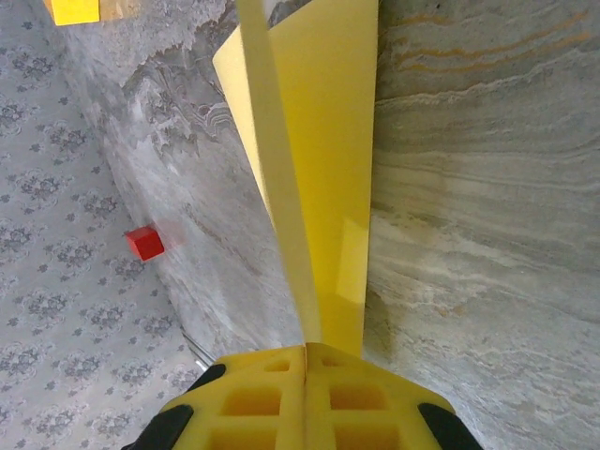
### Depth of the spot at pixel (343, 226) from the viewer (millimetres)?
It's 135 mm away.

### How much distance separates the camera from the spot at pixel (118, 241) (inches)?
Roughly 24.0 in.

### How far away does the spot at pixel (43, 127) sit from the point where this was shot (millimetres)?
Its depth is about 550 mm.

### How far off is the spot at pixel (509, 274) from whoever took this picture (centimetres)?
Close to 10.0 cm.

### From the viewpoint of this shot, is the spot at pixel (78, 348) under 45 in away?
Yes

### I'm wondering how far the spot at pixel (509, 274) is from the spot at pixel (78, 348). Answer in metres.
roughly 0.664 m

